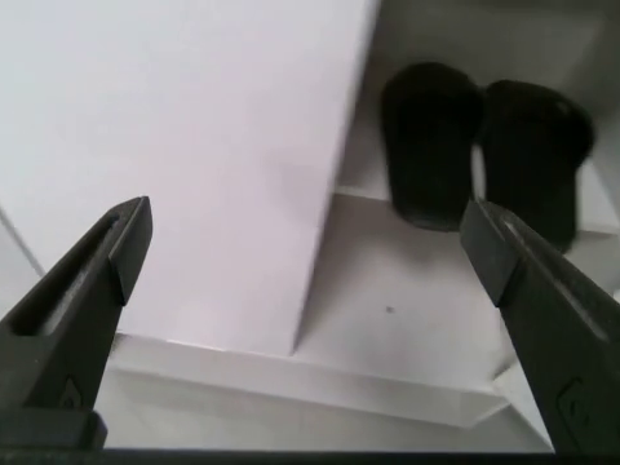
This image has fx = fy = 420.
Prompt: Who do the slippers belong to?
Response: The photo can't show that.

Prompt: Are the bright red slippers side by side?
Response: They're side by side, but black, not red.

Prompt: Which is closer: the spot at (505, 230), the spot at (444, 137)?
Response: the spot at (505, 230)

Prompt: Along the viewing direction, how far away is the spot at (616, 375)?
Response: approximately 7.3 cm

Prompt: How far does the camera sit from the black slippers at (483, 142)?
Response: approximately 31.7 cm

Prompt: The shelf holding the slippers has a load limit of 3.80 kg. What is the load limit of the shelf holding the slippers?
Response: The shelf's load limit is 3.80 kg.

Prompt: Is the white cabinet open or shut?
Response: The cabinet is open, with part of its inside showing.

